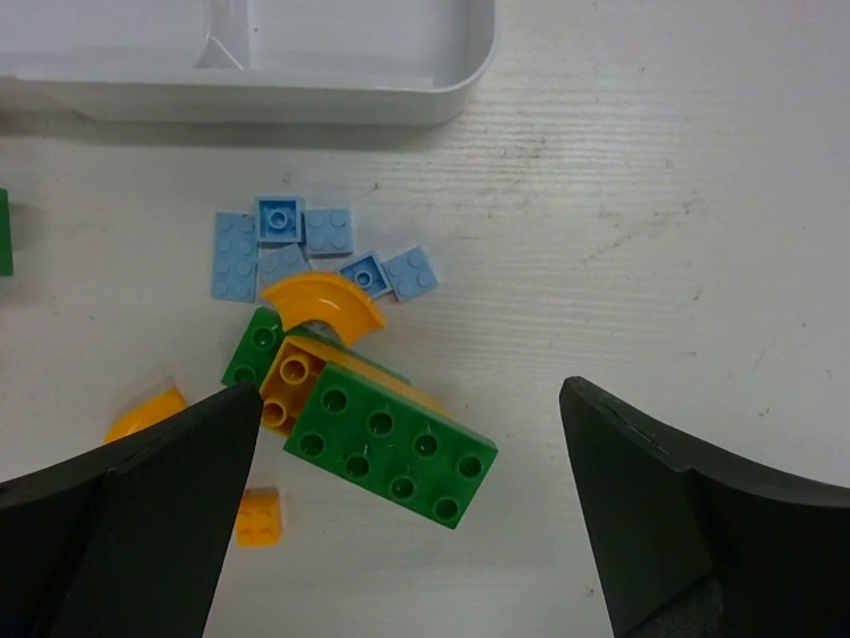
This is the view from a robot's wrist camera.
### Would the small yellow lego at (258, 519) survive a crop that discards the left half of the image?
no

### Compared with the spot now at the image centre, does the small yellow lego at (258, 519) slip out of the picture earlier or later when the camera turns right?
earlier

